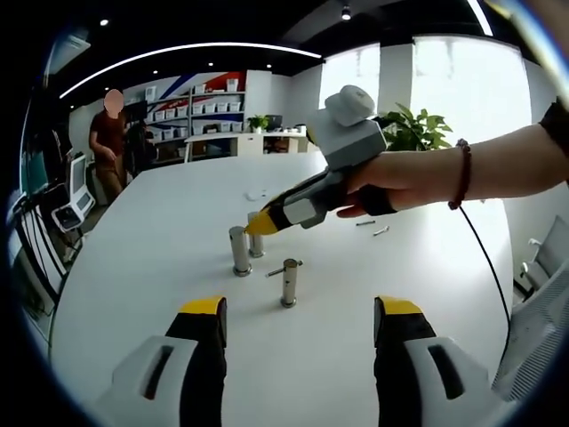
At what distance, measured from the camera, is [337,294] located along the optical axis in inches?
8.39

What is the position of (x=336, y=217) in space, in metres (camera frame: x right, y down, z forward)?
(0.084, 0.003, 0.389)

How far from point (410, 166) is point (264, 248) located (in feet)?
0.750

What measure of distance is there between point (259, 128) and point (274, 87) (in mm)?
2733

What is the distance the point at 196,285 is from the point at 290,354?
0.467 ft

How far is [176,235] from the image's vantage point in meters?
0.290

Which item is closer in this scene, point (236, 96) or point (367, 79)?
point (367, 79)

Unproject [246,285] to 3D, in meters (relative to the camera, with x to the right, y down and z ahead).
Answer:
(-0.061, 0.086, 0.216)

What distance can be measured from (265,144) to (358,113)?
391.7 cm

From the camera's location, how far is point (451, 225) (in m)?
0.394

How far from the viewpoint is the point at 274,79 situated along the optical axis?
14.831 feet

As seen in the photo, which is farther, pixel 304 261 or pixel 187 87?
pixel 187 87

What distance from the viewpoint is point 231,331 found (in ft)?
0.515

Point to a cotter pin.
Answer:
[276, 272]

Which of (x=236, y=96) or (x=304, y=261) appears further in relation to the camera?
(x=236, y=96)

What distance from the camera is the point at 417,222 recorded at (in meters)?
0.393

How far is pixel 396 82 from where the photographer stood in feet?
6.520

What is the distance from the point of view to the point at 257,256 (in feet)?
0.863
